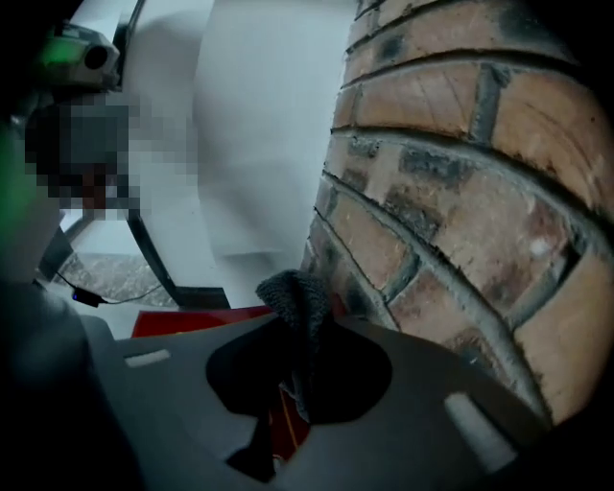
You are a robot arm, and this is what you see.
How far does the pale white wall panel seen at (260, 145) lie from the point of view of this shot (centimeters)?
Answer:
17 cm.
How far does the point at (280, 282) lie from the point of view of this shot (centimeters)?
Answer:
10 cm.
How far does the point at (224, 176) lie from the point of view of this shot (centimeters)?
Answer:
18 cm.
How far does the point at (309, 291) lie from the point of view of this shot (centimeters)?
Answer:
10 cm.
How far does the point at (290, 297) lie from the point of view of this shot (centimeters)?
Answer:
9 cm.
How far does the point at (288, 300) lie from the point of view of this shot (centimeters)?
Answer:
9 cm.
